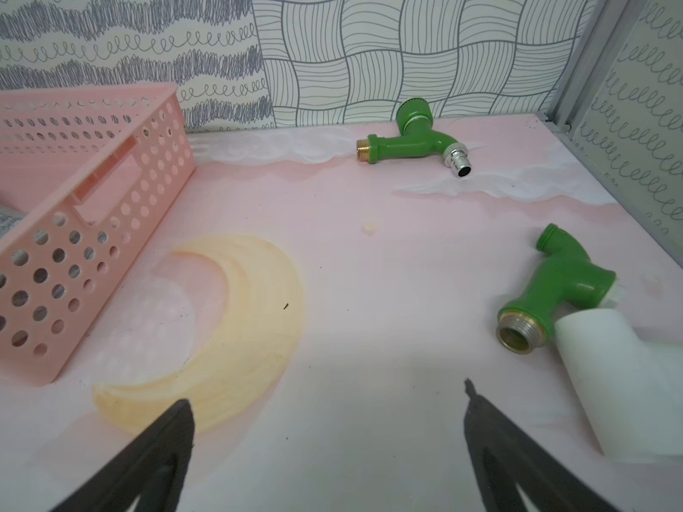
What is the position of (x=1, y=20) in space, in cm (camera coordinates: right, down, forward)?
(-42.2, -27.2, 32.8)

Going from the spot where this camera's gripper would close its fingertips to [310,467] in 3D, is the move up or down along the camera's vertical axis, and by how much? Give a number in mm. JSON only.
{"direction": "down", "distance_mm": 53}

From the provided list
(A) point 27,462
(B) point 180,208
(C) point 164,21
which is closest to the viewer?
(A) point 27,462

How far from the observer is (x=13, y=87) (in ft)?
1.238

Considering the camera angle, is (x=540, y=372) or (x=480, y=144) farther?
(x=480, y=144)

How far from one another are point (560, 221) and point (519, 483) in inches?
9.92

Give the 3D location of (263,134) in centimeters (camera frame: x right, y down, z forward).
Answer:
(-10.7, -15.5, 38.3)

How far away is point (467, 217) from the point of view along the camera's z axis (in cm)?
26.6

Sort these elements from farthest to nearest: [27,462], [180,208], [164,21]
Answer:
[164,21]
[180,208]
[27,462]

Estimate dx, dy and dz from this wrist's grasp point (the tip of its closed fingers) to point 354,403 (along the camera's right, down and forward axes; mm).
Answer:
(11, 30, 73)

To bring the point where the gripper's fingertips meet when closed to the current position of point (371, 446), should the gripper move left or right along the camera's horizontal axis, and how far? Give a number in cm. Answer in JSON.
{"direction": "right", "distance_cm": 2.0}

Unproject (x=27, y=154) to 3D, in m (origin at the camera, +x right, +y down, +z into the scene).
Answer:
(-0.417, -0.125, 0.355)

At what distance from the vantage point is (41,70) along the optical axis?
367 millimetres

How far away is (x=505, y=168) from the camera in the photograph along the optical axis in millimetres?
312

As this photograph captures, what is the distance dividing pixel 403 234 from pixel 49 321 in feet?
0.843

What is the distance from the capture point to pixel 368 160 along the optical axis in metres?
0.325

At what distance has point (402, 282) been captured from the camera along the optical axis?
223mm

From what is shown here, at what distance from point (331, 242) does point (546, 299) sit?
0.155 m

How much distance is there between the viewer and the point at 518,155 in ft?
1.080

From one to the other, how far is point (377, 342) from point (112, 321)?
19.6 centimetres

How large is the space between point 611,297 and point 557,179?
154 millimetres

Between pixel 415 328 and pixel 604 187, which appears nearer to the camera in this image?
pixel 415 328

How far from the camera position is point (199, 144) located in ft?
1.241

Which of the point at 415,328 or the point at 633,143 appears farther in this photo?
the point at 633,143

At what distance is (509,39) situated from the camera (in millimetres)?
360

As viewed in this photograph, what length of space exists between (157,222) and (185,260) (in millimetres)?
61

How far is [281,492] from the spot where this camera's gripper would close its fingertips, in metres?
0.081
